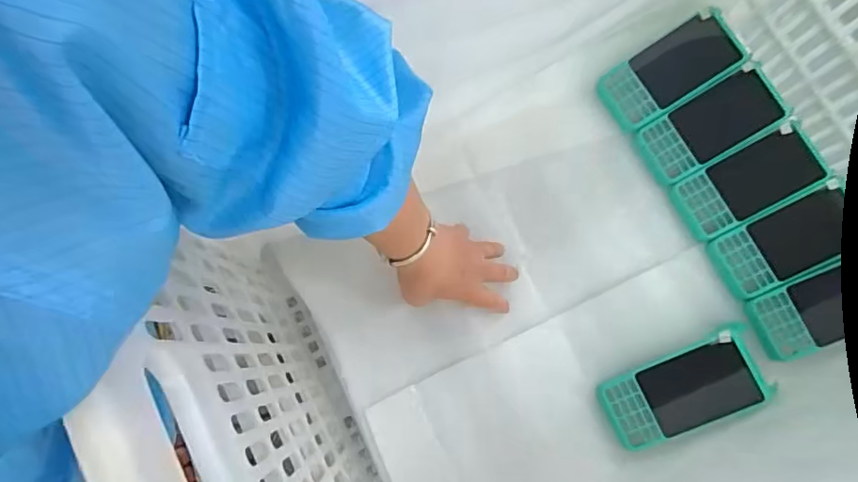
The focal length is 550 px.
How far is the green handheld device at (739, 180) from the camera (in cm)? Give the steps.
Edges: (682, 218), (813, 145)
Actual size ≈ 16.5 cm
Size in the image = √((813 − 682)² + (218 − 145)²) = 150 px
Distance = focal length × actual size / size in the image = 550 × 16.5 / 150 = 60.5 cm
